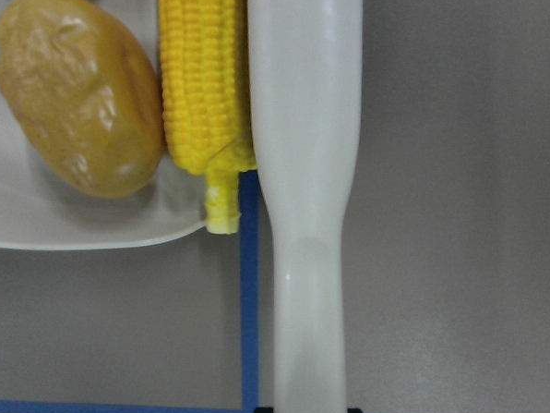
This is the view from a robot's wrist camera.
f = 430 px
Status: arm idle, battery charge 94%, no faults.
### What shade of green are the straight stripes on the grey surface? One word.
Blue

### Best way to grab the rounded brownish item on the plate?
Close gently across its narrower sides, since the smooth, rounded surface could slip.

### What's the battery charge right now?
The battery charge is at 94%.

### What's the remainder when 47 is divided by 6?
The remainder is 5, since 6 times 7 is 42.

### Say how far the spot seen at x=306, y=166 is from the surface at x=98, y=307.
Roughly 16.9 centimetres in a straight line.

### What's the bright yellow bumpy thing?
An ear of corn, likely toy

